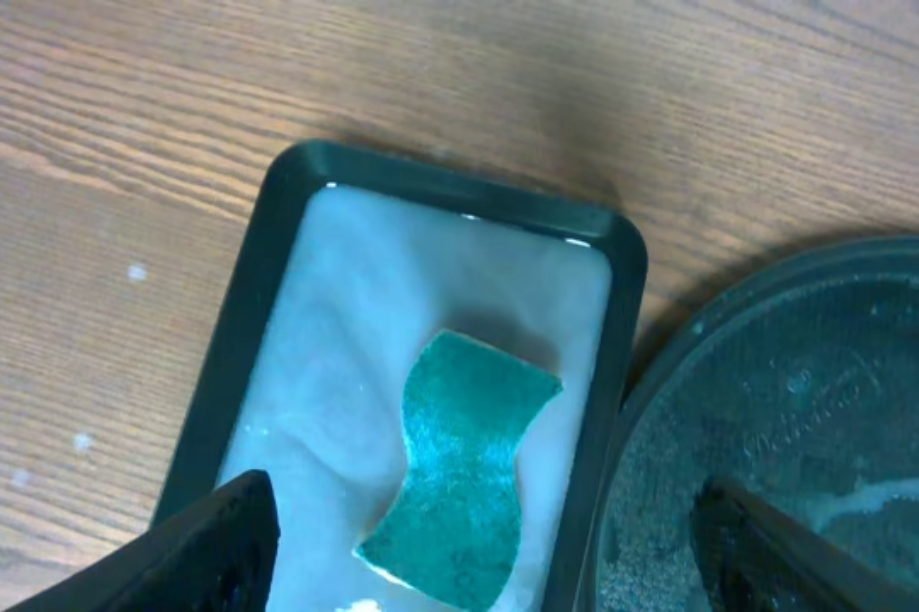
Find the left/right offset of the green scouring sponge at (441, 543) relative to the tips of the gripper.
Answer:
Left 0.019m.
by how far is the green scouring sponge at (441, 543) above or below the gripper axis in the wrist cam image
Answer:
Down 0.131m.
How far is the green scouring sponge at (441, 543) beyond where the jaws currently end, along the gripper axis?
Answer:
About 0.104m.
